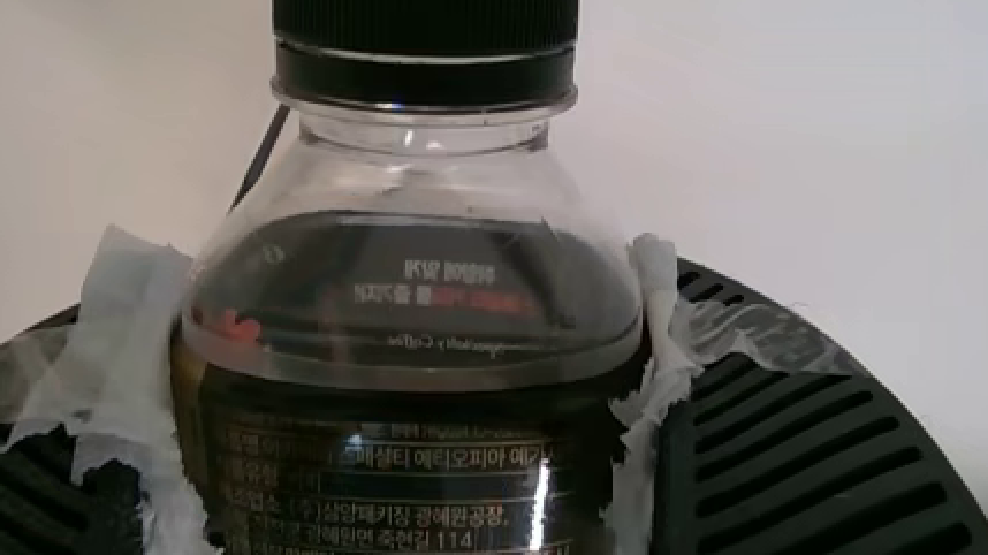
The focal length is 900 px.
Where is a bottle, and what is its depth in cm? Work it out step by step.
Location: (411, 325)
Edges: (173, 381), (636, 381)
Apparent span = 636 - 173 = 463 px
Physical span ≈ 5.1 cm
Depth = focal length × physical span / apparent span = 900 × 5.1 / 463 = 9.9 cm
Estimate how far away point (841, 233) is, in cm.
78.6
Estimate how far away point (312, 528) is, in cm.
9.4
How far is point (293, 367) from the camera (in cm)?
9.3
